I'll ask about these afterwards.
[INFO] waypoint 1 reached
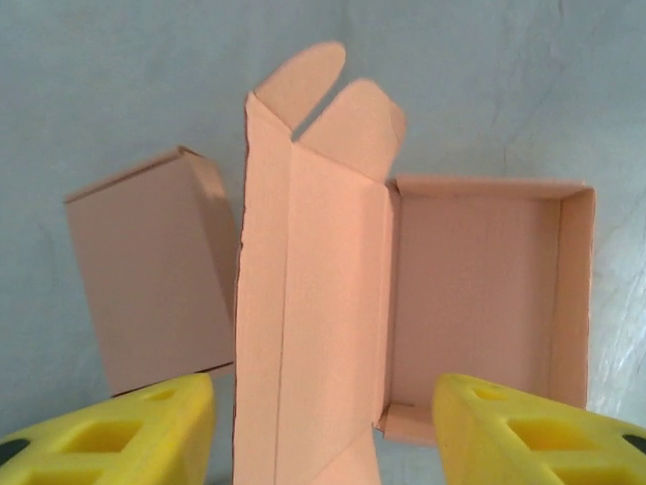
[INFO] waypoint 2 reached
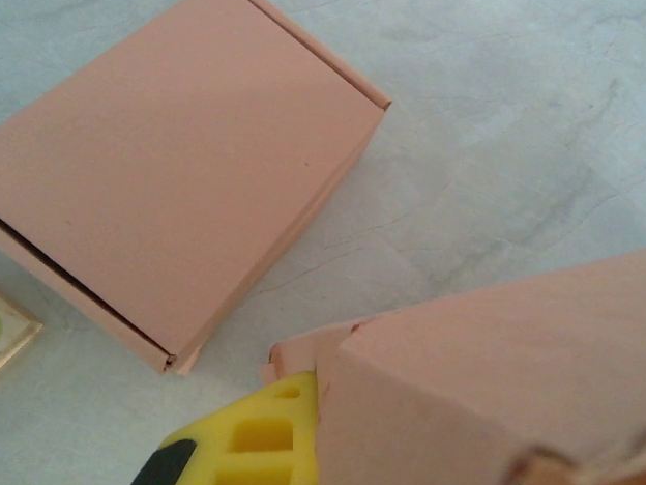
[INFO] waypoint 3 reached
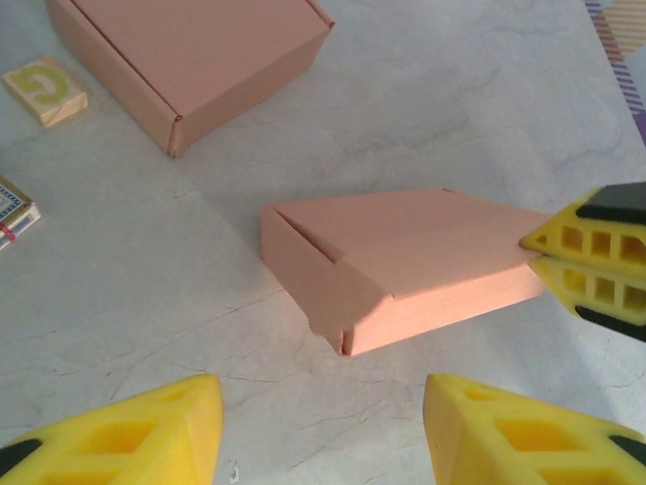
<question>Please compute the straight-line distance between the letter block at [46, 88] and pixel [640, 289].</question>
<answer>30.6 cm</answer>
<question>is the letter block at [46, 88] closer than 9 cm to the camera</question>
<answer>No</answer>
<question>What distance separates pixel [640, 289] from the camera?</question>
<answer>15.2 cm</answer>
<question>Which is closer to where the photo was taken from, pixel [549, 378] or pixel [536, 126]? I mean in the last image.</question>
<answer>Pixel [549, 378]</answer>
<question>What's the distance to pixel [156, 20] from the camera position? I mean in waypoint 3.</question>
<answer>23.7 cm</answer>
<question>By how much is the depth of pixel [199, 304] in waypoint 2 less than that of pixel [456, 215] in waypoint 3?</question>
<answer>10.5 cm</answer>
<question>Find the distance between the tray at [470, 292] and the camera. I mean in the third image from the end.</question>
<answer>26.5 cm</answer>
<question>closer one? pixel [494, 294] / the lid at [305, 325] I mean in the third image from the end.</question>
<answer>The lid at [305, 325]</answer>
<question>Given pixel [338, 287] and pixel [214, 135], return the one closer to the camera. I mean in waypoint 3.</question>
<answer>Pixel [338, 287]</answer>
